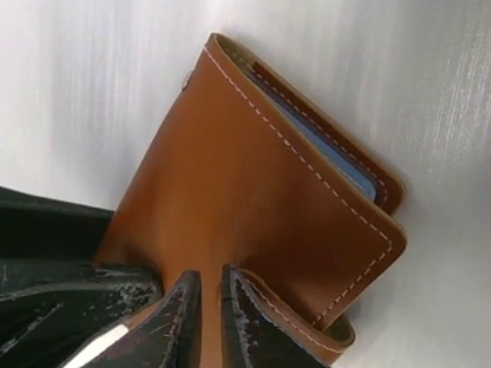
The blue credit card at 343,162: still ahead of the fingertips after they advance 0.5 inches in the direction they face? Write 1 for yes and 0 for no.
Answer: 1
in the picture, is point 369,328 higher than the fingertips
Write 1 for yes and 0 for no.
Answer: 0
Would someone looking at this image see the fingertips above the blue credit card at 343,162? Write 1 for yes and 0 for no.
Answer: 0
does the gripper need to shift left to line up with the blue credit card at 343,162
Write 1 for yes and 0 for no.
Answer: 0
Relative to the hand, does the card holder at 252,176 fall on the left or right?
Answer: right
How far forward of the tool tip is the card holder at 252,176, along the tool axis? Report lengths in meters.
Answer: 0.02 meters
